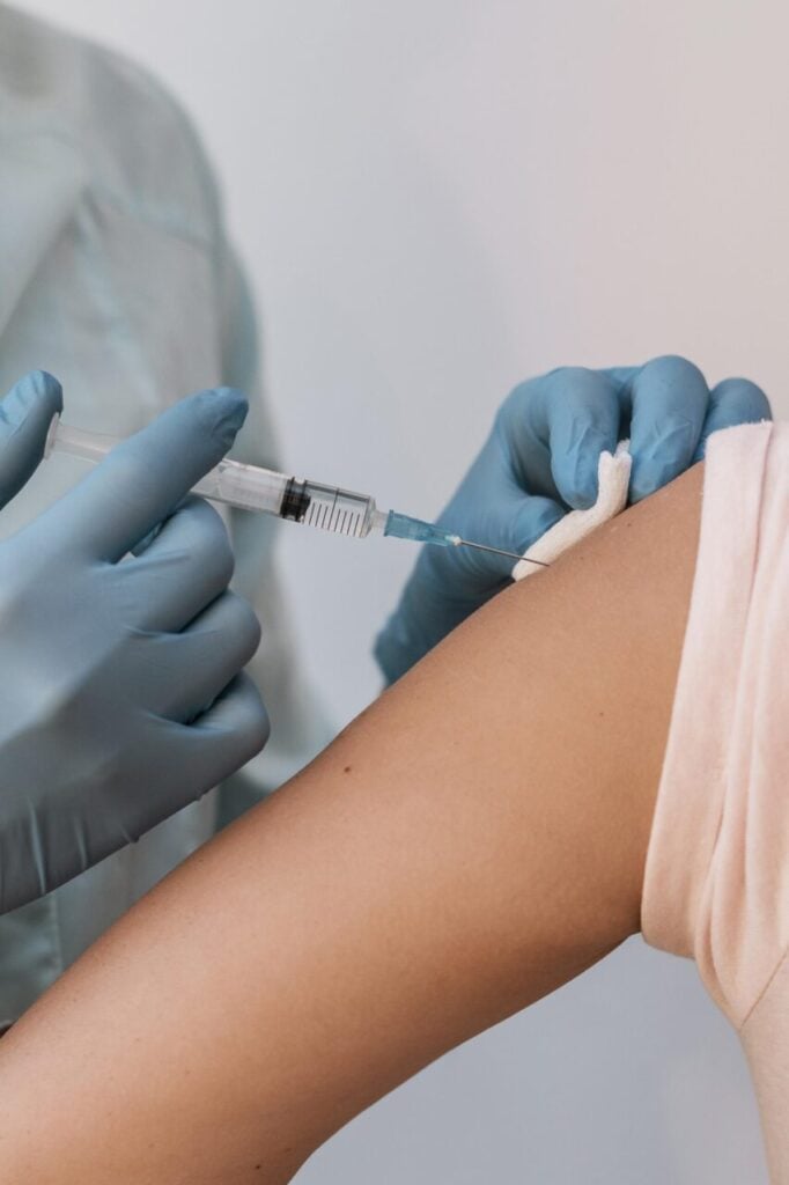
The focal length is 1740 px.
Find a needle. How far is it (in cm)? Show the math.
Position in the image: (496, 551)
Edges: (455, 539), (550, 565)
Apparent size = √((550 - 455)² + (565 - 539)²) = 98 px
True size ≈ 2.4 cm
Distance from the camera = focal length × true size / apparent size = 1740 × 2.4 / 98 = 42.6 cm
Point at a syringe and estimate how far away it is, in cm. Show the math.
Position in the image: (282, 494)
Edges: (48, 438), (545, 565)
Apparent size = √((545 - 48)² + (565 - 438)²) = 513 px
True size ≈ 13.0 cm
Distance from the camera = focal length × true size / apparent size = 1740 × 13.0 / 513 = 44.1 cm
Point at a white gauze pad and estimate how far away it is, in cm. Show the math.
Position in the image: (583, 519)
Edges: (521, 580), (632, 458)
Apparent size = √((632 - 521)² + (580 - 458)²) = 165 px
True size ≈ 4.0 cm
Distance from the camera = focal length × true size / apparent size = 1740 × 4.0 / 165 = 42.2 cm
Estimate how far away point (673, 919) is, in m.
0.36
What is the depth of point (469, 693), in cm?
37.3
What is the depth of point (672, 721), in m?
0.35
